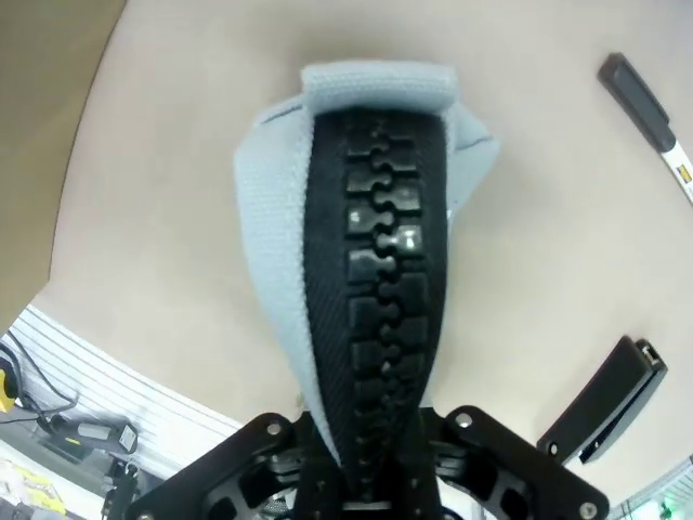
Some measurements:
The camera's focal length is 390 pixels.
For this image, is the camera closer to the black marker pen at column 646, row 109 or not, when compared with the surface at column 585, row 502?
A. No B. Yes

A.

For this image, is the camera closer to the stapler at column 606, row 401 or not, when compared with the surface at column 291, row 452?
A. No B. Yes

A.

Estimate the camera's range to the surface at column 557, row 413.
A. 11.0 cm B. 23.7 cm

B.

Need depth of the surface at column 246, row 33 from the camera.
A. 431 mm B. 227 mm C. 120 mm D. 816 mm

C.

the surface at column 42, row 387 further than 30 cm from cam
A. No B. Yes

B.

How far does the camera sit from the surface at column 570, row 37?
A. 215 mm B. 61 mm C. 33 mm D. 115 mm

D.

